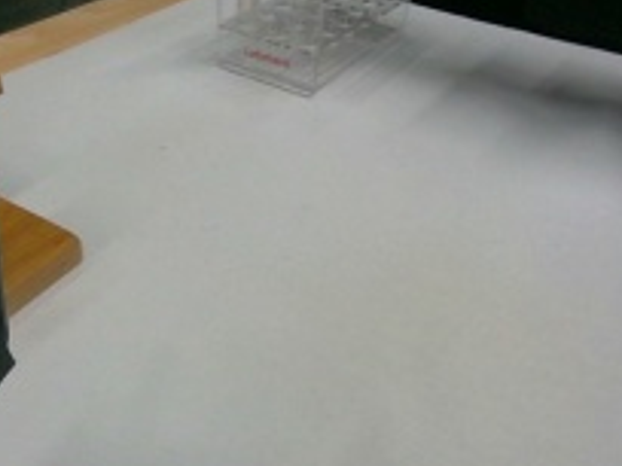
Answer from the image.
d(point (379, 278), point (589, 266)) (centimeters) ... 10.5
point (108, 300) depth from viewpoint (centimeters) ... 28.4
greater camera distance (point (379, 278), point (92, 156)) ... point (92, 156)
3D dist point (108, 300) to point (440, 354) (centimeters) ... 14.2
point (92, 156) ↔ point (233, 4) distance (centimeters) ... 26.3
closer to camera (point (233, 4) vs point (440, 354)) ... point (440, 354)
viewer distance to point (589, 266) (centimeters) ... 33.1
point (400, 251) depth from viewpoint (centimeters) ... 32.8
